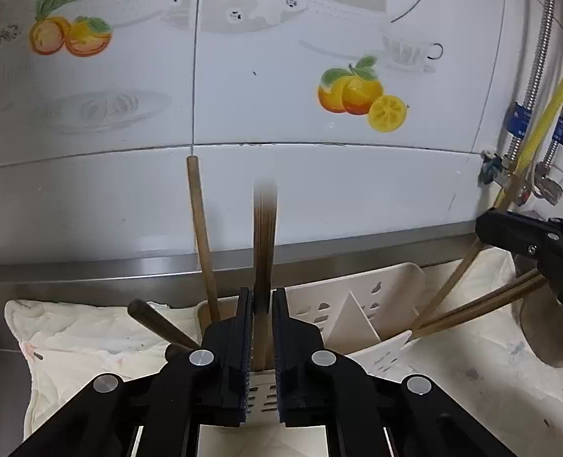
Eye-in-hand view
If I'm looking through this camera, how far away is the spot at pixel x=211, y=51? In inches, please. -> 7.5 inches
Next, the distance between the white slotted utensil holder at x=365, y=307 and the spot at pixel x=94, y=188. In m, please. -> 0.262 meters
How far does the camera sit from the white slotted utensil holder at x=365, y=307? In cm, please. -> 27.8 centimeters
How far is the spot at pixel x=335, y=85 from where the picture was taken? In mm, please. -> 235 millimeters
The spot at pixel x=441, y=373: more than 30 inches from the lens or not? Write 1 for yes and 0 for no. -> 0
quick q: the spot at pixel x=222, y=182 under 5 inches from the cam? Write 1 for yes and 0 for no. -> 0
